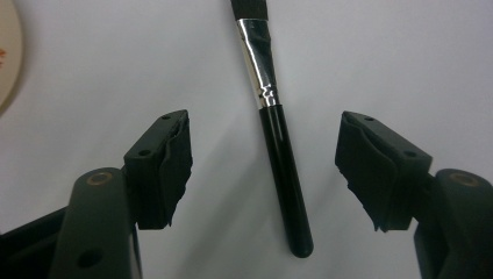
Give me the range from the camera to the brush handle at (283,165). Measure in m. Roughly 0.123m
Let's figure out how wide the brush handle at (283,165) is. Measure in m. Roughly 0.011m
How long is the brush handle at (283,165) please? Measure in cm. Roughly 7.5cm
